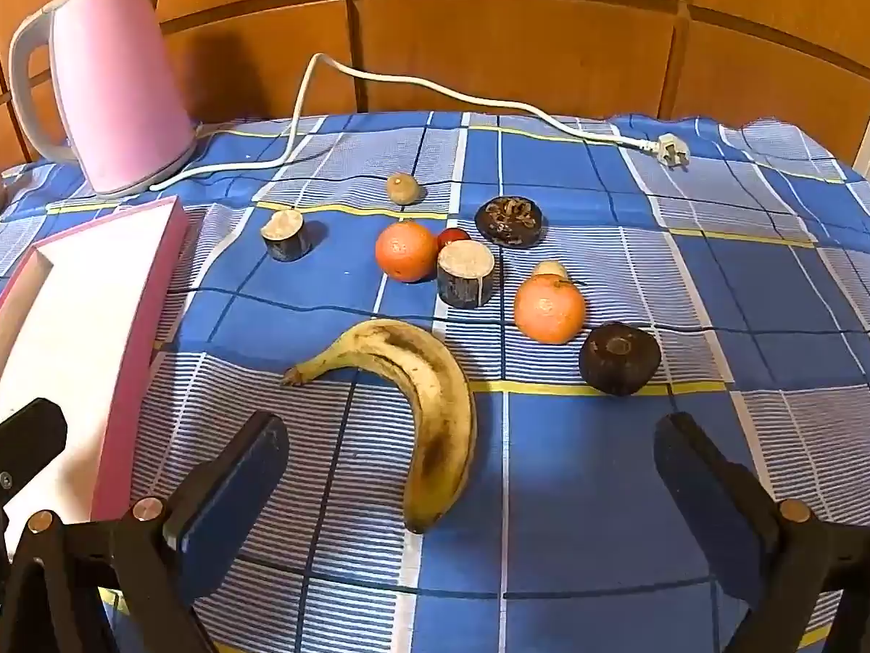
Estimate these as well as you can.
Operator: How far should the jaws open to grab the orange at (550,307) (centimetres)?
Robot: approx. 4.0 centimetres
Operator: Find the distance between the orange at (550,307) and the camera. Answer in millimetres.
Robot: approx. 236 millimetres
